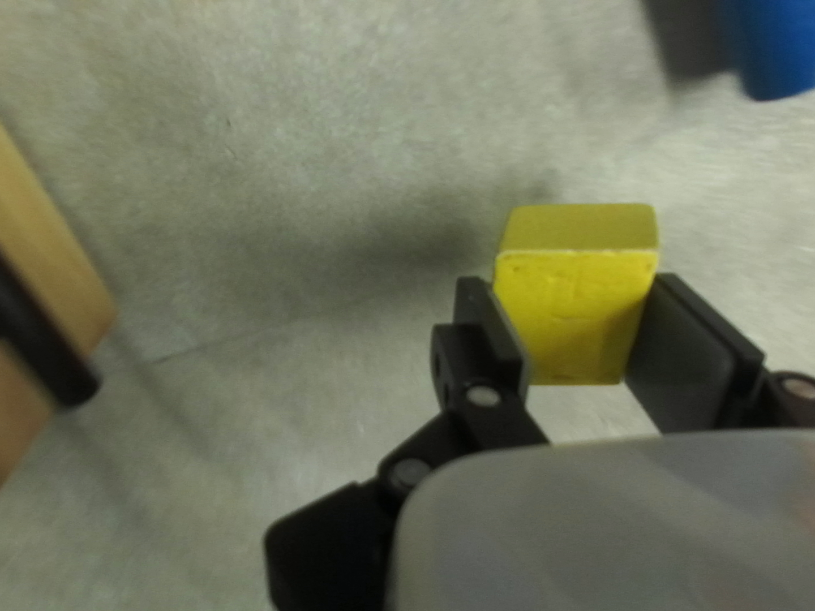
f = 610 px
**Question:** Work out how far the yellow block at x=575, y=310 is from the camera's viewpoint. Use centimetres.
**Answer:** About 14.5cm.

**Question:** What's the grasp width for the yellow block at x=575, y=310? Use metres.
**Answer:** About 0.035m.

